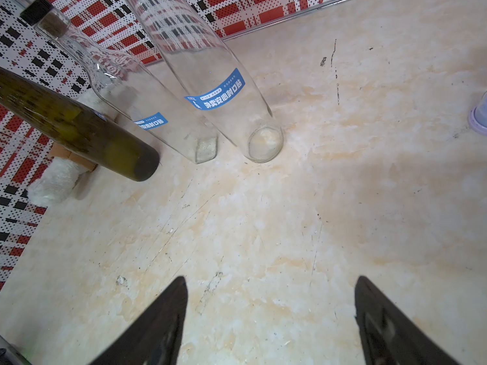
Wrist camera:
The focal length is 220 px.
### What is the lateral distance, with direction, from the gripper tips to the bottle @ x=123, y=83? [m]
Left: 0.183 metres

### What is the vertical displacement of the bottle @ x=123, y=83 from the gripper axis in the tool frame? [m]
Up: 0.054 metres

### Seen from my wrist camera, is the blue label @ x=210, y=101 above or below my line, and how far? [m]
Up: 0.042 metres

